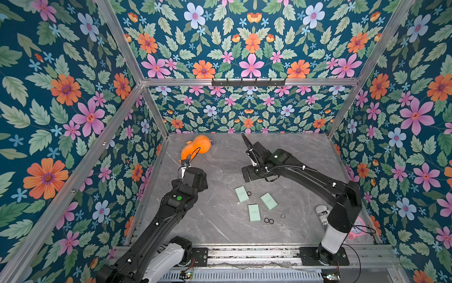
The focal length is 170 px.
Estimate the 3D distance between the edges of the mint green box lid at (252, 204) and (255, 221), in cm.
8.3
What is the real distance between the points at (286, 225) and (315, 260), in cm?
17.5
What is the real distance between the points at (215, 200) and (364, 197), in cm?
82.3
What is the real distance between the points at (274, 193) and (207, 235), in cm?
40.6
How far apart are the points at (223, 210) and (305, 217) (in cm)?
41.8
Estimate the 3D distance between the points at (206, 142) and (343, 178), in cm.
84.8
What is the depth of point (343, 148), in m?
1.13
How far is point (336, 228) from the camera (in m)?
0.50
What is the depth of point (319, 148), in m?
1.15
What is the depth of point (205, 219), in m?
0.86
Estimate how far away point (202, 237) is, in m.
0.81
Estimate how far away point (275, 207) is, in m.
0.89
